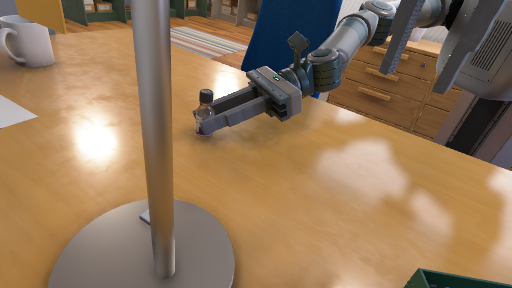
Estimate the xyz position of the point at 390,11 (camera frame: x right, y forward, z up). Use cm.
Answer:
(34.7, 70.8, 34.2)

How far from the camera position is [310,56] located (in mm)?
532

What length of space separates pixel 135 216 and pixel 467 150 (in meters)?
1.17

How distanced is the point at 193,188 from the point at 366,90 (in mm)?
1635

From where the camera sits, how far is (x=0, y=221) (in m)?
0.30

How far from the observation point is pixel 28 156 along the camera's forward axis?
38.5cm

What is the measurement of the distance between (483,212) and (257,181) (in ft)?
1.18

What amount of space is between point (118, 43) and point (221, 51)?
2821mm

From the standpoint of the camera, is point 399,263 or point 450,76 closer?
point 450,76

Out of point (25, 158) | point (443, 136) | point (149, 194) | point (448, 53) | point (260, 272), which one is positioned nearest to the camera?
point (149, 194)

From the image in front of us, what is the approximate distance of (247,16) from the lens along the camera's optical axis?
508.6cm

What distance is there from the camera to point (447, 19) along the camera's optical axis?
2.970 feet

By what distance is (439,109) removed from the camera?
1588 mm

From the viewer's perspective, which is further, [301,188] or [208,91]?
[208,91]

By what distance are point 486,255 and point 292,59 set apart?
709 millimetres

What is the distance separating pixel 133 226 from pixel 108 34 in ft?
2.80

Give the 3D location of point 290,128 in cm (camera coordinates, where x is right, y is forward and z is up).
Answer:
(7.1, 56.7, 3.2)

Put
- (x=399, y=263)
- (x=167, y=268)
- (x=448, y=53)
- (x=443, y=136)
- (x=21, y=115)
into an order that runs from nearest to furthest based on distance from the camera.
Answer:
1. (x=167, y=268)
2. (x=399, y=263)
3. (x=21, y=115)
4. (x=448, y=53)
5. (x=443, y=136)

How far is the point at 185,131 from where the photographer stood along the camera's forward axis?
498mm

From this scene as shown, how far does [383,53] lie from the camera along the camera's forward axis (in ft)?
5.30

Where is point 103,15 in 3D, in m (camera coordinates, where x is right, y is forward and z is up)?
(-2.150, 3.870, 1.811)

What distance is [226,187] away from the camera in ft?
1.29
